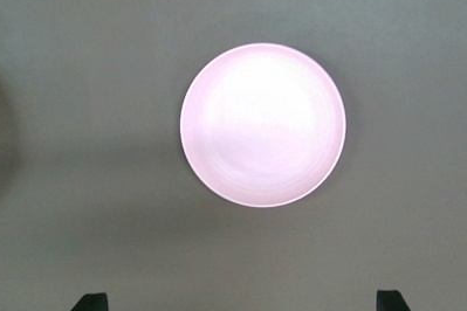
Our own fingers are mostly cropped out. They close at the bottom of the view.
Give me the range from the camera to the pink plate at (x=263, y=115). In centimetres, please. 55.7
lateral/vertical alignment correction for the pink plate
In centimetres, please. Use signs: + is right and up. +0.3, +3.8
